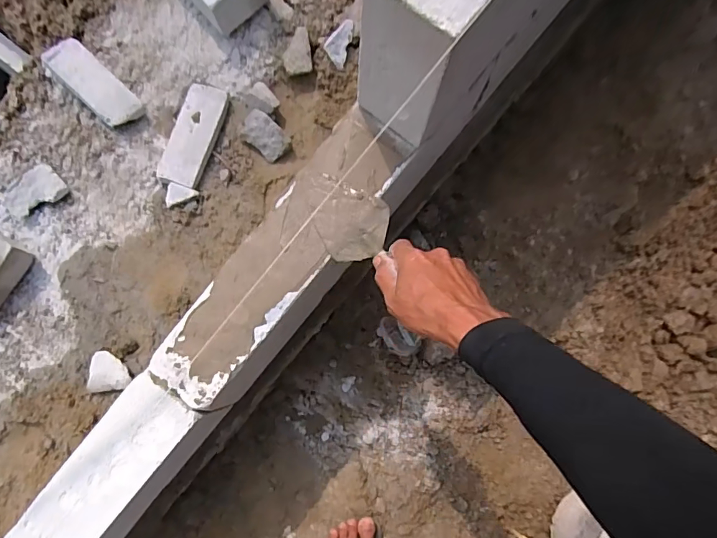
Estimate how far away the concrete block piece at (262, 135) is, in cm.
84.0
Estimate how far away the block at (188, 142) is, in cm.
85.8
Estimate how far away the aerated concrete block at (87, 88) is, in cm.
87.6
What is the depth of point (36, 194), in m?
0.865
